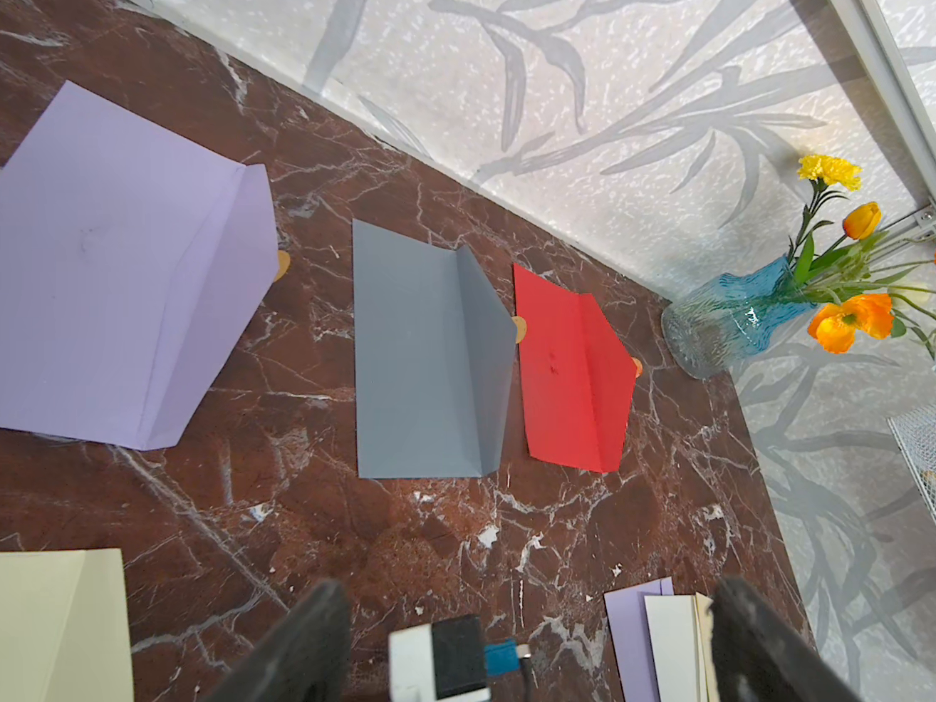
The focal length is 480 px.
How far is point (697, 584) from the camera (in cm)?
55.1
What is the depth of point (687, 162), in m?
0.646
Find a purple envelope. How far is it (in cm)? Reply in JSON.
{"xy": [70, 323], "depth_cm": 26.9}
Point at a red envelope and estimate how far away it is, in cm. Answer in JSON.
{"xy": [578, 371], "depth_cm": 56.7}
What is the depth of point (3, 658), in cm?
20.5
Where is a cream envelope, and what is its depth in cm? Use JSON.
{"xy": [678, 614], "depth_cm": 50.4}
